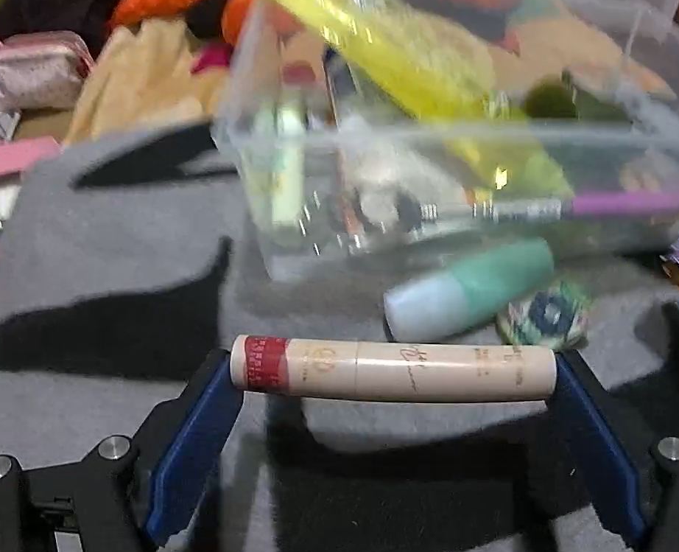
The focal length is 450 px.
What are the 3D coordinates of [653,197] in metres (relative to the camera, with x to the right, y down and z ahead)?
(0.132, -0.031, 0.155)

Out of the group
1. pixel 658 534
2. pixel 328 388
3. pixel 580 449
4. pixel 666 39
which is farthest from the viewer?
pixel 666 39

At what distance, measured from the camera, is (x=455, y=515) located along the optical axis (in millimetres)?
130

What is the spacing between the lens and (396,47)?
173mm

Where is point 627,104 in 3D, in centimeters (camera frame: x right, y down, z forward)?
(20.2, -12.0, 25.6)

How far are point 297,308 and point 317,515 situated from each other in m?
0.08

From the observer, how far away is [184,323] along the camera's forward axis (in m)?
0.17

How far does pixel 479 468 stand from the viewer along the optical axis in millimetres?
139

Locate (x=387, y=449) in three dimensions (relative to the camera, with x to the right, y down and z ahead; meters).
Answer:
(0.015, 0.059, 0.145)

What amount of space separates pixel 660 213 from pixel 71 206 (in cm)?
29.0

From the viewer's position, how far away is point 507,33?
0.24m

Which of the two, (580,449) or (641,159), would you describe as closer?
(580,449)

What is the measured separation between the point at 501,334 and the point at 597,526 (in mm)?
84

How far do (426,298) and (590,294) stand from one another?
0.08 metres

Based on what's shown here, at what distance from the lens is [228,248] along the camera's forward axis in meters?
0.19

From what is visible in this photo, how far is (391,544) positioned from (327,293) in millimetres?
96

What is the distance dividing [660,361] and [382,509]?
131mm

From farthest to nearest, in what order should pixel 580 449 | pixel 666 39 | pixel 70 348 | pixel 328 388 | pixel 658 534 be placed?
pixel 666 39 > pixel 70 348 > pixel 328 388 > pixel 580 449 > pixel 658 534

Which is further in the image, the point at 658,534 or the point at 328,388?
the point at 328,388

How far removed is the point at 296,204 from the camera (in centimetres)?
15.0

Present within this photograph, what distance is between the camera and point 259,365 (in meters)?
0.11

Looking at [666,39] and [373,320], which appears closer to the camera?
[373,320]

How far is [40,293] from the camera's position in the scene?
180 mm
